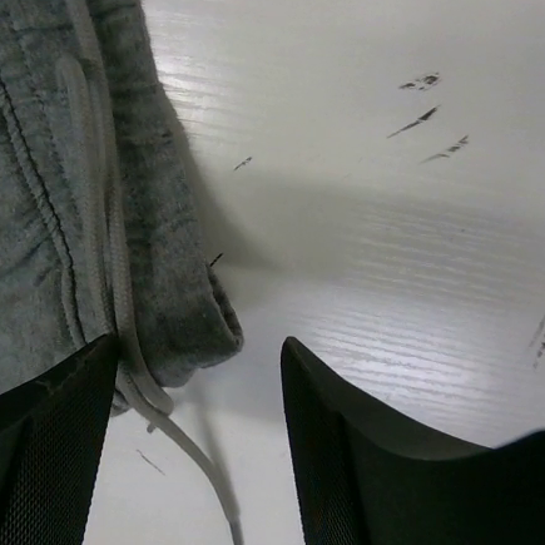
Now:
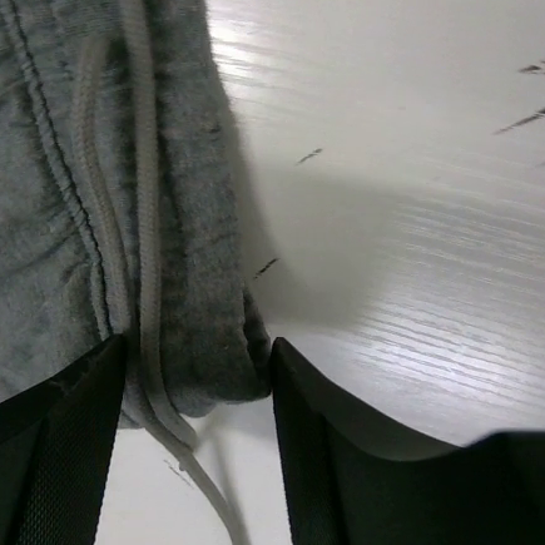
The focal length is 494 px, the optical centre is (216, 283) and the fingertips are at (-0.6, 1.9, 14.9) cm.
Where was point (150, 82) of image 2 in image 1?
[108, 100]
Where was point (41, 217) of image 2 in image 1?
[18, 224]
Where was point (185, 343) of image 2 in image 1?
[160, 322]
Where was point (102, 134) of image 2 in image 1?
[68, 145]
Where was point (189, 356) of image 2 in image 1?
[167, 333]
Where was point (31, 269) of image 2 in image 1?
[12, 278]
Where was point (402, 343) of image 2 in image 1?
[335, 318]
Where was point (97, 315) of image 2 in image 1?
[66, 311]
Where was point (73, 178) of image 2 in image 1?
[45, 186]
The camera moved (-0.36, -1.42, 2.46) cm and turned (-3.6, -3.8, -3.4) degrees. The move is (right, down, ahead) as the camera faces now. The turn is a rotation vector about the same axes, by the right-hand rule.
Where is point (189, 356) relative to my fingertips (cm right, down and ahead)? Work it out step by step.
Match in image 1: (167, 333)
Lens distortion: small
Corrected for the turn = (167, 333) rotated by (3.6, 3.8, 3.4) degrees = (198, 300)
Shift in y = 300 - 356 = -56 px
Pixels from centre = 300 - 283 = 17 px
Depth = (focal length × move down - pixels from centre × move ahead) / shift = (494 × (-1.42) - 17 × 2.46) / (-56) = (-701.48 - 41.82) / (-56) = -743.3 / (-56) = 13.3 cm
Right of the camera = (x - centre x) × depth / focal length = (189 - 216) × 13.3 / 494 = -0.7 cm
Down from the camera = (y - centre y) × depth / focal length = (356 - 283) × 13.3 / 494 = 2.0 cm
From the fingertips = (right, down, depth) - fingertips = (-0.7, 2.0, 13.3) - (-0.6, 1.9, 14.9) = (-0.1, 0.1, -1.6) cm
Is that point where the fingertips would close? maybe
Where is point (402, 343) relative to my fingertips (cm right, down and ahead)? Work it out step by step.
Match in image 1: (335, 318)
Lens distortion: small
Corrected for the turn = (335, 318) rotated by (3.6, 3.8, 3.4) degrees = (368, 295)
Shift in y = 295 - 343 = -48 px
Pixels from centre = 295 - 283 = 12 px
Depth = (focal length × move down - pixels from centre × move ahead) / shift = (494 × (-1.42) - 12 × 2.46) / (-48) = (-701.48 - 29.52) / (-48) = -731 / (-48) = 15.2 cm
Right of the camera = (x - centre x) × depth / focal length = (402 - 216) × 15.2 / 494 = 5.7 cm
Down from the camera = (y - centre y) × depth / focal length = (343 - 283) × 15.2 / 494 = 1.8 cm
From the fingertips = (right, down, depth) - fingertips = (5.7, 1.8, 15.2) - (-0.6, 1.9, 14.9) = (6.3, -0.1, 0.3) cm
Is that point where the fingertips would close? no
